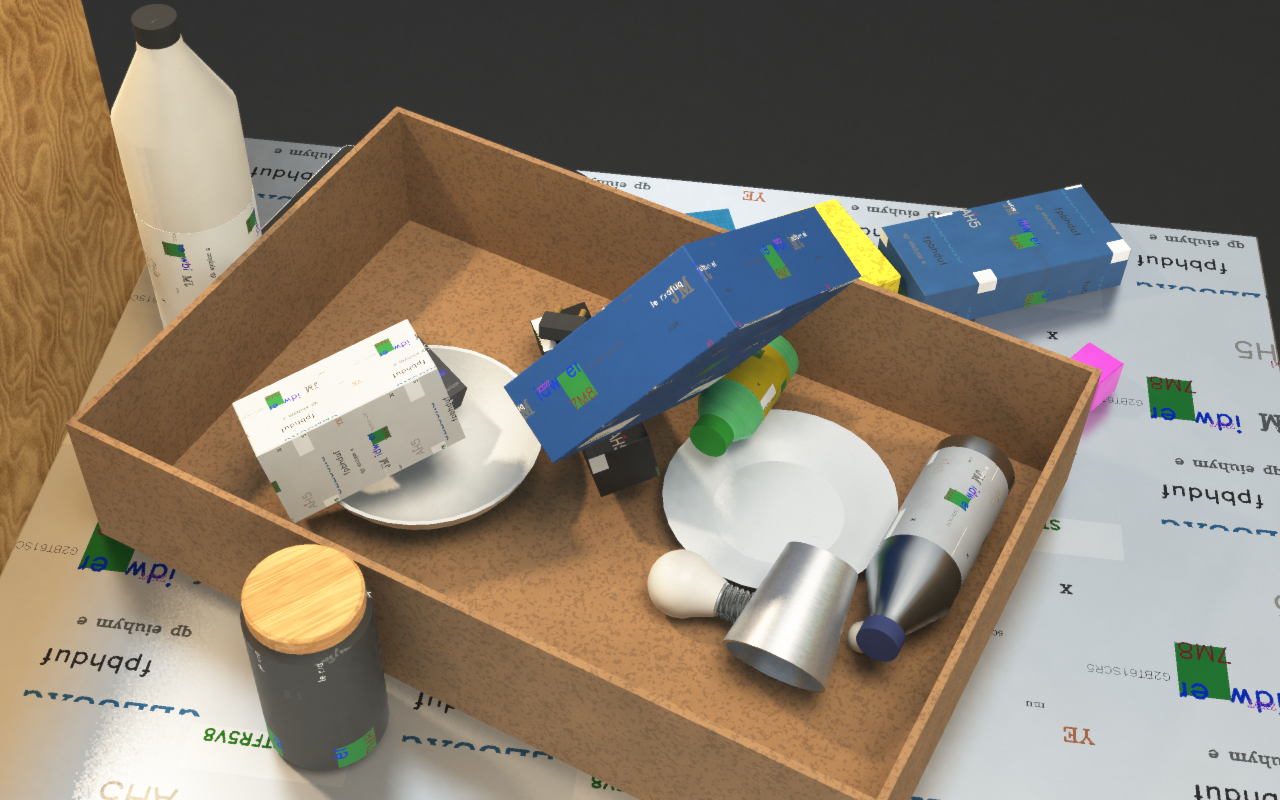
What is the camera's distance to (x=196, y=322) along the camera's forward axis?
4.124 ft

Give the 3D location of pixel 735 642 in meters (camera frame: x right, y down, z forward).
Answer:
(0.065, 0.164, 1.169)

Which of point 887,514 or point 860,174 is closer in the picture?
point 887,514

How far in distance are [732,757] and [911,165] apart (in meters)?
1.961

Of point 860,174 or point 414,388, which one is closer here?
point 414,388

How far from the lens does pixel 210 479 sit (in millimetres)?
1291

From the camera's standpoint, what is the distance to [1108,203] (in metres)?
2.799

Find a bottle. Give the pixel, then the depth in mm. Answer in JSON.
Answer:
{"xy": [182, 163], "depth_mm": 1204}

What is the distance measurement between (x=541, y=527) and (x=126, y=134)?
403 millimetres

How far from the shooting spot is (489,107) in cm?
293.1

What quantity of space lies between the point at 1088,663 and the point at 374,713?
1.613ft

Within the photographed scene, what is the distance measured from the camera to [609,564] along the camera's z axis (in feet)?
4.089

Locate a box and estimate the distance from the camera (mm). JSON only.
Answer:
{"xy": [1007, 254], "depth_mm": 1423}

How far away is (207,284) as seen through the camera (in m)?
1.289

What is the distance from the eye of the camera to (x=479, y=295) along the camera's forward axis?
1431mm

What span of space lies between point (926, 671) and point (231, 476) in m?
0.530

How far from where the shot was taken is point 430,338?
1396mm

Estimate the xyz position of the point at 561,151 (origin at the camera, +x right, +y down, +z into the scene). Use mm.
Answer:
(-130, -411, 2856)

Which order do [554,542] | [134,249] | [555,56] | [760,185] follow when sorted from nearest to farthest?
[554,542], [134,249], [760,185], [555,56]
